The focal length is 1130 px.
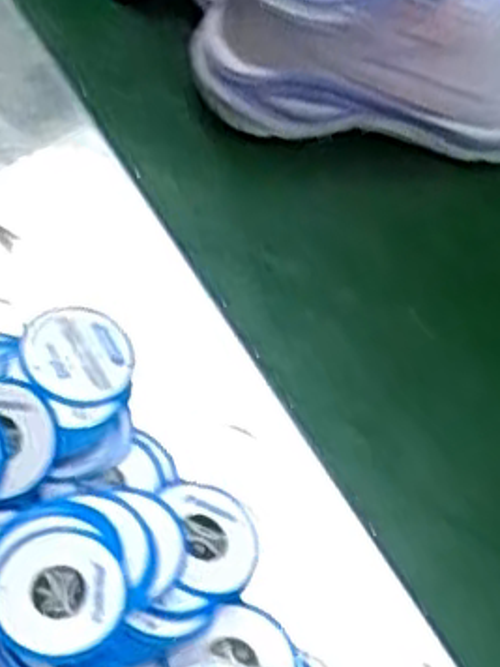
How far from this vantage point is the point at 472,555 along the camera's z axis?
47.0cm

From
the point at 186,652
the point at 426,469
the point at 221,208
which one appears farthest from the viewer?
the point at 221,208

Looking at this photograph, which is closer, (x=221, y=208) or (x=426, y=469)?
(x=426, y=469)

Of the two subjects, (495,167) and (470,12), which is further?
(495,167)

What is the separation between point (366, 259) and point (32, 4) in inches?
8.99

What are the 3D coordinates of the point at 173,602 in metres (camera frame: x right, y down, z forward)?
(-0.027, 0.095, 0.396)

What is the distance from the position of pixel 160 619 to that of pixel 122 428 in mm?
83

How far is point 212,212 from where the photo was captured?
1.816ft

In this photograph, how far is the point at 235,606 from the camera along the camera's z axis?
0.415m

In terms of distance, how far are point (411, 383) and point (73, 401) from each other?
6.24 inches

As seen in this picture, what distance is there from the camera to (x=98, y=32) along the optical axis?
1.986ft

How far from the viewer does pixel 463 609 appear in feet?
1.503

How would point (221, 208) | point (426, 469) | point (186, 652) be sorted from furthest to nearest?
1. point (221, 208)
2. point (426, 469)
3. point (186, 652)

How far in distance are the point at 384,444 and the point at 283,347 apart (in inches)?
2.50

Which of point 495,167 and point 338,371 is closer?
point 338,371

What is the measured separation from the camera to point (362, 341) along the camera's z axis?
1.718ft

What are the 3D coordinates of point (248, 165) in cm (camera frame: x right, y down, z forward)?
(-0.2, -8.3, 57.0)

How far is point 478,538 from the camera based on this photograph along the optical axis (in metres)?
0.474

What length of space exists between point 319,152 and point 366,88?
0.043 m

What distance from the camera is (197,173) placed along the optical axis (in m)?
0.563

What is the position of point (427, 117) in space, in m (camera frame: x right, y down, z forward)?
(0.084, -0.103, 0.564)

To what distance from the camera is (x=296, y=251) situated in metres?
0.547

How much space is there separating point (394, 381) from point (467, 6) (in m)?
0.171
